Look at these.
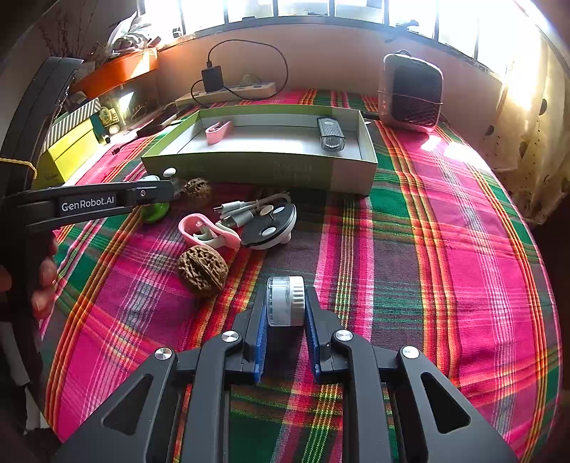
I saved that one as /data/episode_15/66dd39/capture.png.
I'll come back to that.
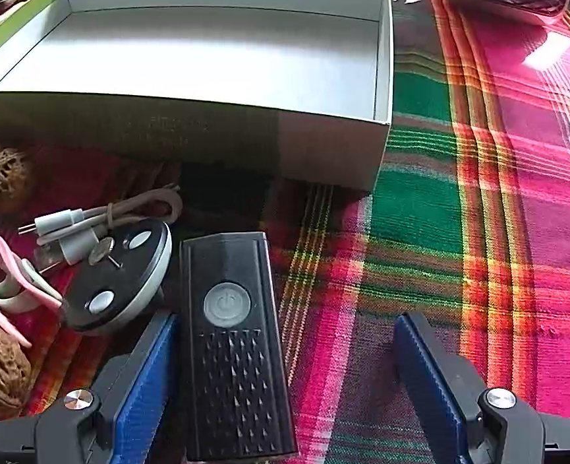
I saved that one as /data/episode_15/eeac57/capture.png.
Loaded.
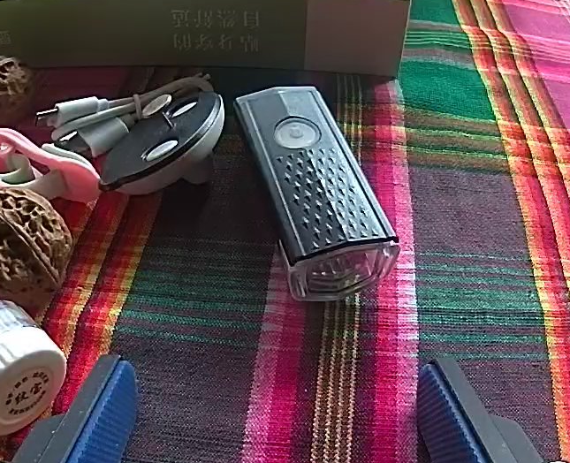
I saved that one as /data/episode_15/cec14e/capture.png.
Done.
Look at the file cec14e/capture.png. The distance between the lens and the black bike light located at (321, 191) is 5 inches.
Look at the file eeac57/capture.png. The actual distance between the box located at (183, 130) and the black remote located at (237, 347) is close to 3 inches.
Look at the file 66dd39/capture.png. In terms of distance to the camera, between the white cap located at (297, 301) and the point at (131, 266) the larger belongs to the point at (131, 266).
